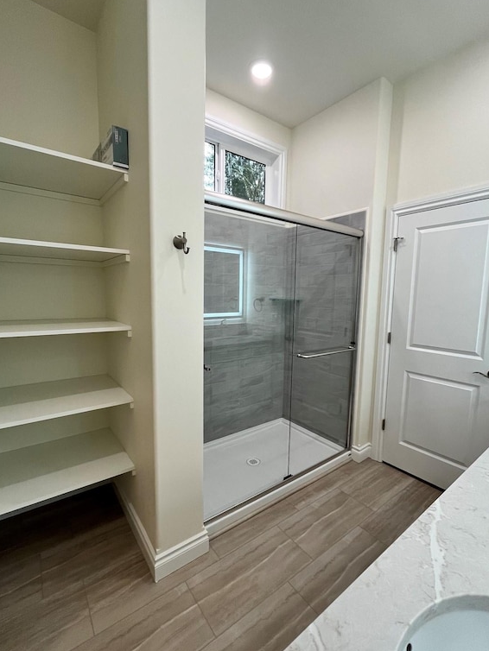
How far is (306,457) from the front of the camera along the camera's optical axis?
239 centimetres

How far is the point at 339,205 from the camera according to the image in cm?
240

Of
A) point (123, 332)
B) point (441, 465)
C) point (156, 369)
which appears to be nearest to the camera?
point (156, 369)

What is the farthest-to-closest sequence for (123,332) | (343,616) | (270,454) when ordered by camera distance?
1. (270,454)
2. (123,332)
3. (343,616)

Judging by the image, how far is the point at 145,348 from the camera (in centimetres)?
136

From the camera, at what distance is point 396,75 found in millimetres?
2077

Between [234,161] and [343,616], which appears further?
[234,161]

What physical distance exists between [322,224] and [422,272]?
2.59ft

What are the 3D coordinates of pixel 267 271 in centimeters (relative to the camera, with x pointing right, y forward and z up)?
(21, 269, 49)

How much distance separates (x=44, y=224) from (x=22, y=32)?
3.08 feet

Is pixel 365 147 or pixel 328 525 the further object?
pixel 365 147

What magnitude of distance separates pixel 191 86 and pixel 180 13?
26cm

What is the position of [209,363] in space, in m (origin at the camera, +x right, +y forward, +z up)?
(-0.29, 2.50, -0.33)

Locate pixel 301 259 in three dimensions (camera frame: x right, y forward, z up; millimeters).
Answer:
(498, 2547, 567)

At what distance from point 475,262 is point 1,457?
3008 mm

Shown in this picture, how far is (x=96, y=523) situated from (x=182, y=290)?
4.97 feet

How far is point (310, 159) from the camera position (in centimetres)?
259

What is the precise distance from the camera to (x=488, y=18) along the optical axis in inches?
64.4

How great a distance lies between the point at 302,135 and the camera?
2.65 m

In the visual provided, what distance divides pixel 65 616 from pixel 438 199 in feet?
9.88

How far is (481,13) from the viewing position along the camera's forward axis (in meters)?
1.61

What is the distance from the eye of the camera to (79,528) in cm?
172

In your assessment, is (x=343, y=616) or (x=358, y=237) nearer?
(x=343, y=616)
